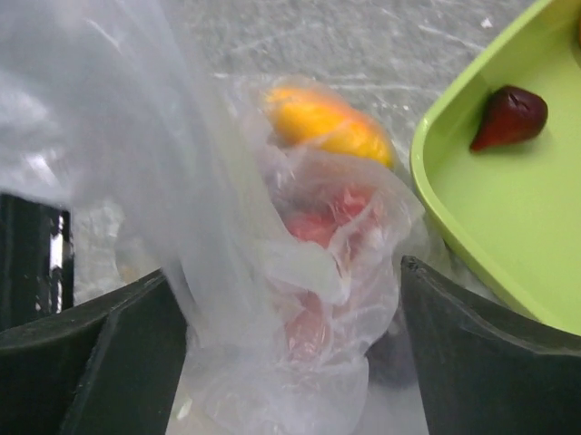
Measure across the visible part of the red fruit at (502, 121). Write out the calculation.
Physical span ~ 4.6 cm
Edges: (483, 114), (536, 134)
Span in the image = sqrt((536 - 483)**2 + (134 - 114)**2) = 57 px
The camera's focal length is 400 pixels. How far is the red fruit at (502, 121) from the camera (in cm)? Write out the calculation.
Distance from the camera = focal length * physical span / span in the image = 400 * 4.6 / 57 = 32.3 cm
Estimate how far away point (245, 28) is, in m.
0.420
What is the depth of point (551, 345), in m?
0.066
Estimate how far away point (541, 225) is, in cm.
32.8
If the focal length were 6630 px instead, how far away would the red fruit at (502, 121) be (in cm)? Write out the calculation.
Distance from the camera = focal length * physical span / span in the image = 6630 * 4.6 / 57 = 535.1 cm
